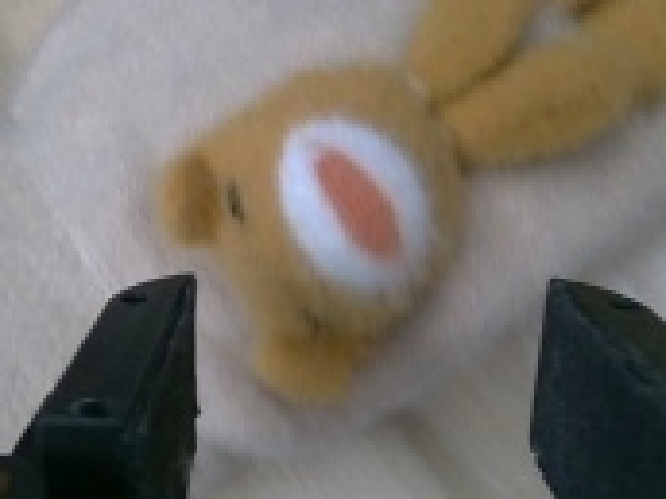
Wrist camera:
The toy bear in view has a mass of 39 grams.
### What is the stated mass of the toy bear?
39 grams

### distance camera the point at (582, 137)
133 mm.

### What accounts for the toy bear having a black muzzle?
The toy bear's muzzle is white, not black.

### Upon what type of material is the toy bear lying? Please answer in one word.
Fabric

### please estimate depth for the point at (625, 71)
136 mm.

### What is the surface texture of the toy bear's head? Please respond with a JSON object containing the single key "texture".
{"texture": "fuzzy"}

